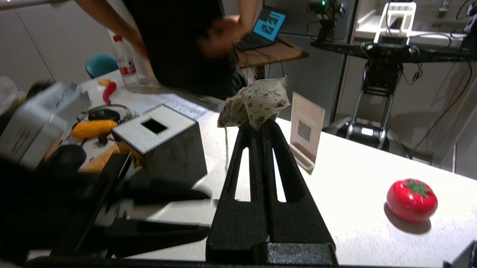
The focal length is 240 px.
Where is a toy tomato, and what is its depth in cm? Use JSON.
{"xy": [411, 196], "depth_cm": 41.5}
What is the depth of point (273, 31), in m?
1.383
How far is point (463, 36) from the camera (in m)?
1.009
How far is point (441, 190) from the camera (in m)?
0.488
